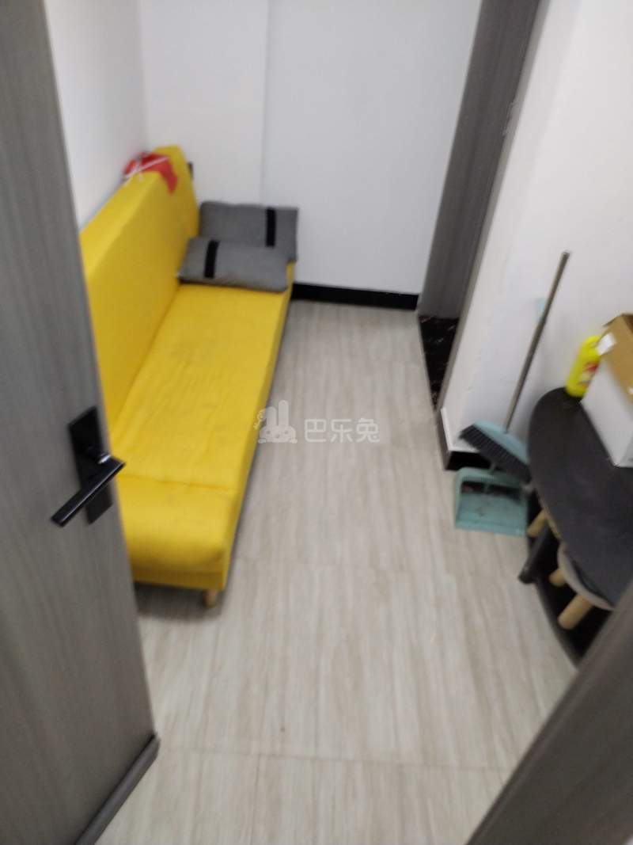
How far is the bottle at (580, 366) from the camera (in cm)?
208.7
